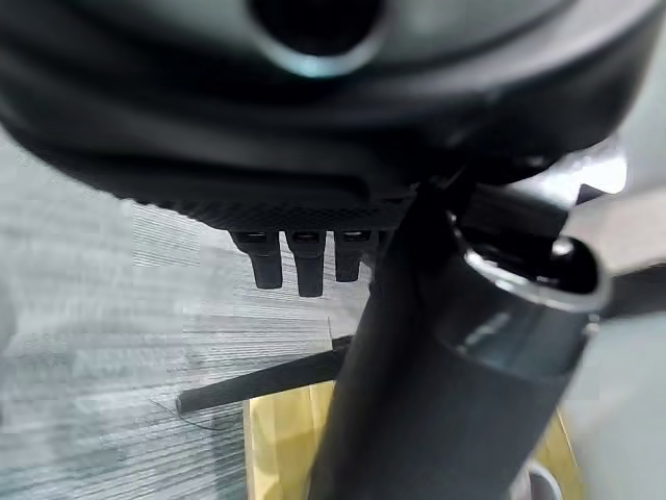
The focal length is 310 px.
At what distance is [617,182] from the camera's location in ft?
0.211

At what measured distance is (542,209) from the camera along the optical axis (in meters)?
0.064

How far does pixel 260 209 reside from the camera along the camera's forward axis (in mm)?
79

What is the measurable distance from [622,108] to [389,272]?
51 mm

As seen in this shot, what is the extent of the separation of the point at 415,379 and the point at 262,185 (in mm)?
52

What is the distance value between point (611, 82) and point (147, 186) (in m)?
0.088

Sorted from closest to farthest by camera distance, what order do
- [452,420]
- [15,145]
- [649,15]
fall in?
[649,15] < [452,420] < [15,145]

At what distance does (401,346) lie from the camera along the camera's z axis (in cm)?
6.7

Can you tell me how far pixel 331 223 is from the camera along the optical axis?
0.088 metres

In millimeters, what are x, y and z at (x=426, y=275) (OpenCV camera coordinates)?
(15, 3, 63)

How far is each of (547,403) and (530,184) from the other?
0.140ft

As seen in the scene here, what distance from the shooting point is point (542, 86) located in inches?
1.94

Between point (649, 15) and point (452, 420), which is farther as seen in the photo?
point (452, 420)

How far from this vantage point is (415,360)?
6.4cm

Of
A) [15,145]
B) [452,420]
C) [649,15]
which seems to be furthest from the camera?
[15,145]

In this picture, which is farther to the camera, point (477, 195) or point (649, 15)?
point (477, 195)

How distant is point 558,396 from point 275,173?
0.230 ft

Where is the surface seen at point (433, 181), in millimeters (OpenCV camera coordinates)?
(18, -17, 67)

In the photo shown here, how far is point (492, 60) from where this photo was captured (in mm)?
47

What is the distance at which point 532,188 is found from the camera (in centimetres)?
6.3

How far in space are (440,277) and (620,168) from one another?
0.043 m

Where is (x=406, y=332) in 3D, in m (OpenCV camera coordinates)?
(0.012, 0.015, 0.065)
